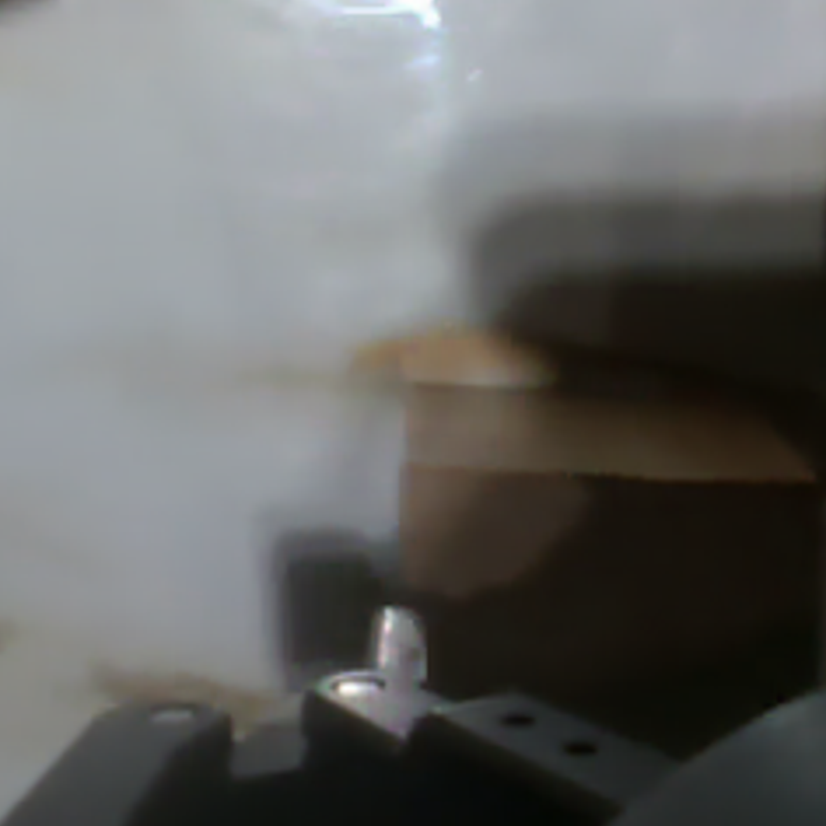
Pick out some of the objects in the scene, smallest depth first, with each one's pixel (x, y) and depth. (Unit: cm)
- wooden block: [673, 617], 21.9 cm
- wooden block: [474, 397], 26.5 cm

